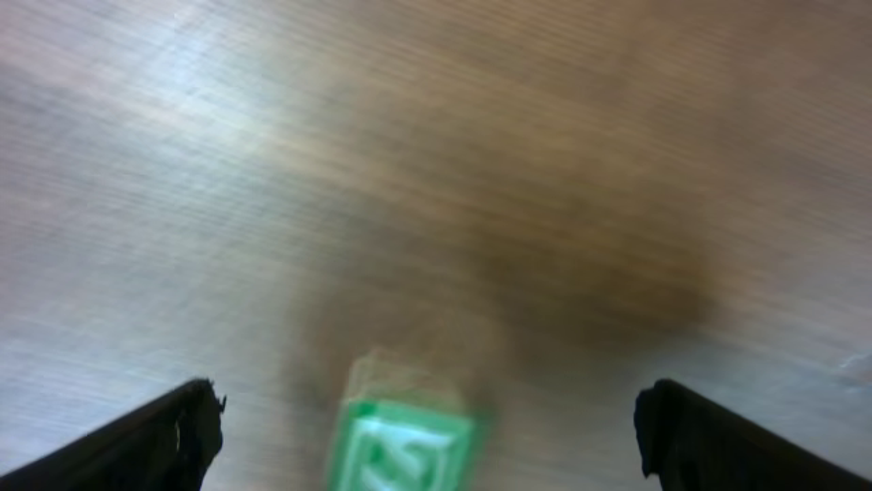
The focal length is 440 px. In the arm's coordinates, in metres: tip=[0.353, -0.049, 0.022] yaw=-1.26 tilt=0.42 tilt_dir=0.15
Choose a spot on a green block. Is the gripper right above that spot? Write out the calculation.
Green block: at (403, 443)
Spot straight below the gripper: (426, 357)
Offset right in the picture ≈ -0.006 m
Offset up in the picture ≈ -0.026 m
Picture right, in the arm's axes = (cos(yaw), sin(yaw)) = (cos(-1.26), sin(-1.26)) = (0.306, -0.952)
Picture up, in the arm's axes = (-sin(yaw), cos(yaw)) = (0.952, 0.306)
Move = offset right × picture right + offset up × picture up = -0.006 × (0.306, -0.952) + (-0.026) × (0.952, 0.306) = (-0.027, -0.002) m
Target = tip + move = (0.353, -0.049) + (-0.027, -0.002) = (0.326, -0.051) m
Length of the move = √((-0.027)² + (-0.002)²) = 0.027 m
Lined up (within 0.02 m)? 0.027 ≥ 0.02, so no
